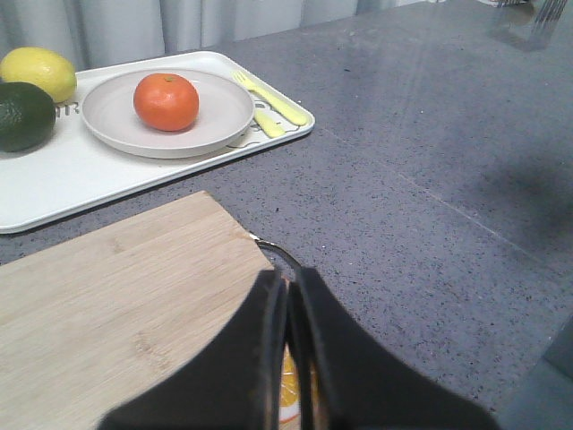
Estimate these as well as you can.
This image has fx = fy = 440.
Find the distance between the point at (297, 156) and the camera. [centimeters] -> 51.2 cm
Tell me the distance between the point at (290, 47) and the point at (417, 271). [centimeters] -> 52.9 cm
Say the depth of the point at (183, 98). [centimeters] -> 48.7 cm
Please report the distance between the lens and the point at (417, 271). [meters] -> 0.385 m
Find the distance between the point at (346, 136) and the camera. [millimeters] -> 557 mm
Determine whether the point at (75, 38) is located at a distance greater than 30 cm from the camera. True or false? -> true
